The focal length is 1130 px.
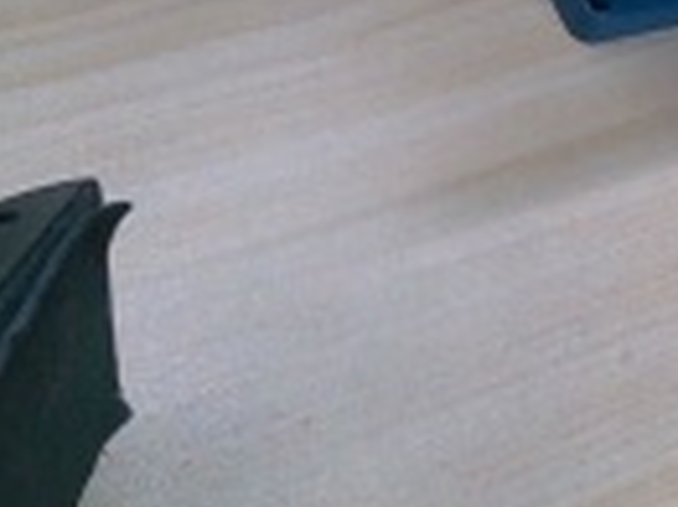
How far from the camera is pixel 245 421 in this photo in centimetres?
13.7

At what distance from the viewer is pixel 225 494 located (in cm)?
13.3

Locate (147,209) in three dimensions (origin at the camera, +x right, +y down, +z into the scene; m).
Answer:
(-0.024, -0.006, 0.146)

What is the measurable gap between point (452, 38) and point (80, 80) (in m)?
0.056

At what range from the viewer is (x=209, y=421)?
0.136m

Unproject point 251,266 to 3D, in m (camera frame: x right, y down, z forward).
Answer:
(-0.011, 0.001, 0.146)

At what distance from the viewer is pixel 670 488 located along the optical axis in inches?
5.76

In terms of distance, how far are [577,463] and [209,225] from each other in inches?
2.22

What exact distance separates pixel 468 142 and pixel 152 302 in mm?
51

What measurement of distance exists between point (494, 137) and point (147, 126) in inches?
1.96

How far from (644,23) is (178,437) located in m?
0.097

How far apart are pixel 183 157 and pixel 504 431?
0.180 feet

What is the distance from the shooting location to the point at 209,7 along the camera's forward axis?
6.32 inches

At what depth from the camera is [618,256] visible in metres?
0.159

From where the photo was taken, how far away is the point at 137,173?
147 millimetres

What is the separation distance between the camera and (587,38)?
0.567 feet

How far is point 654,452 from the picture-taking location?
5.82 inches

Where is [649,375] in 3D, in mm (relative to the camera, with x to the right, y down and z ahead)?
(42, 16, 153)
